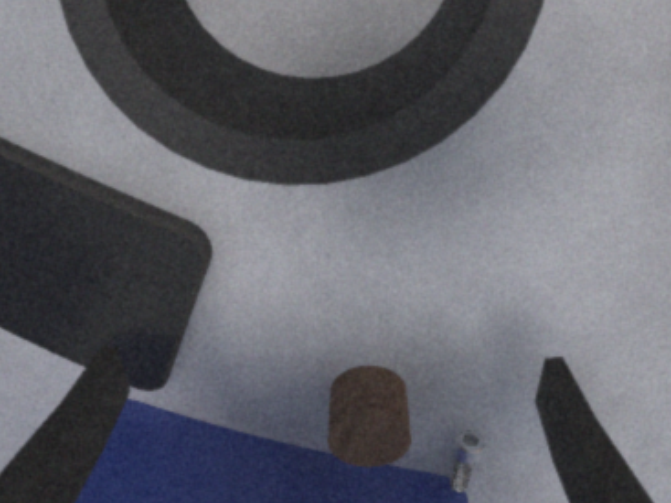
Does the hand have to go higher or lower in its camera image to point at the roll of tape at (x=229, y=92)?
up
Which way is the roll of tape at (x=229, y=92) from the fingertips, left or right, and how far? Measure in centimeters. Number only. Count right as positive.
-2.3
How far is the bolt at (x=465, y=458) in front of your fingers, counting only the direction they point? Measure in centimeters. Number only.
5.6
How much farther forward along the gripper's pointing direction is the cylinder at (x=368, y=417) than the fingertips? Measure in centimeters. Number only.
4.1
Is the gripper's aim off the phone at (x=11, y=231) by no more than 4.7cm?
no
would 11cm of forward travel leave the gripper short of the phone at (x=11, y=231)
no
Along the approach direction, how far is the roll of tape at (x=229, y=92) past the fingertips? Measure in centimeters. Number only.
3.4
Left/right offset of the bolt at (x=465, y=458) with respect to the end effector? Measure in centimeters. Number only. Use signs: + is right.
4.5
